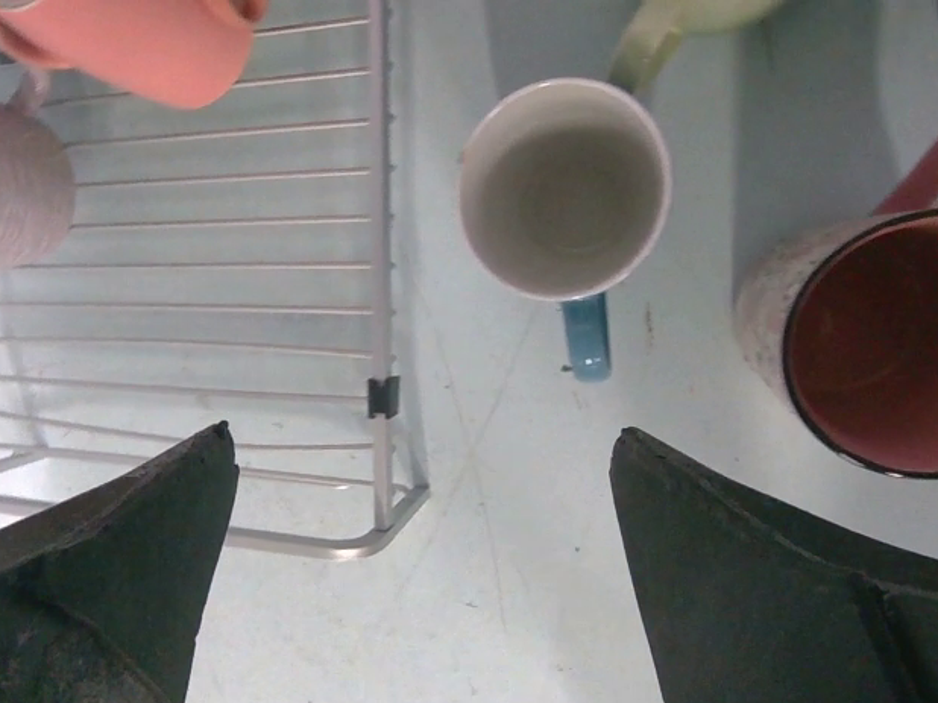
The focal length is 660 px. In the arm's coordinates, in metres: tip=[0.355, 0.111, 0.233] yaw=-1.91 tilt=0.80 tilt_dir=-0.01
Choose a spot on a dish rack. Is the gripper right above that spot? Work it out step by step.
Dish rack: pixel (202, 315)
Where the gripper would land: (553, 337)
Error right in the picture ~ -0.224 m
Error up in the picture ~ 0.007 m
Picture right, in the arm's axes = (cos(yaw), sin(yaw)) = (cos(-1.91), sin(-1.91)) = (-0.333, -0.943)
Picture up, in the arm's axes = (-sin(yaw), cos(yaw)) = (0.943, -0.333)
Move = error right * picture right + error up * picture up = -0.224 * (-0.333, -0.943) + 0.007 * (0.943, -0.333) = (0.081, 0.209) m
Target = tip + move = (0.355, 0.111) + (0.081, 0.209) = (0.436, 0.320) m
Distance to move = sqrt(0.081**2 + 0.209**2) = 0.224 m
Lined up (within 0.02 m)? 0.224 >= 0.02, so no
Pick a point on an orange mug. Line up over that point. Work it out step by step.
Orange mug: pixel (161, 46)
Where the gripper would land: (553, 337)
Error right in the picture ~ -0.163 m
Error up in the picture ~ 0.135 m
Picture right, in the arm's axes = (cos(yaw), sin(yaw)) = (cos(-1.91), sin(-1.91)) = (-0.333, -0.943)
Picture up, in the arm's axes = (-sin(yaw), cos(yaw)) = (0.943, -0.333)
Move = error right * picture right + error up * picture up = -0.163 * (-0.333, -0.943) + 0.135 * (0.943, -0.333) = (0.182, 0.109) m
Target = tip + move = (0.355, 0.111) + (0.182, 0.109) = (0.537, 0.220) m
Distance to move = sqrt(0.182**2 + 0.109**2) = 0.212 m
Lined up to begin with (within 0.02 m)? 0.212 >= 0.02, so no
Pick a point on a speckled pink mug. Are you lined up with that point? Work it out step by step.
Speckled pink mug: pixel (903, 307)
Where the gripper would land: (553, 337)
Error right in the picture ~ 0.162 m
Error up in the picture ~ 0.020 m
Picture right, in the arm's axes = (cos(yaw), sin(yaw)) = (cos(-1.91), sin(-1.91)) = (-0.333, -0.943)
Picture up, in the arm's axes = (-sin(yaw), cos(yaw)) = (0.943, -0.333)
Move = error right * picture right + error up * picture up = 0.162 * (-0.333, -0.943) + 0.020 * (0.943, -0.333) = (-0.035, -0.159) m
Target = tip + move = (0.355, 0.111) + (-0.035, -0.159) = (0.320, -0.048) m
Distance to move = sqrt((-0.035)**2 + (-0.159)**2) = 0.163 m
Lined up (within 0.02 m)? 0.163 >= 0.02, so no
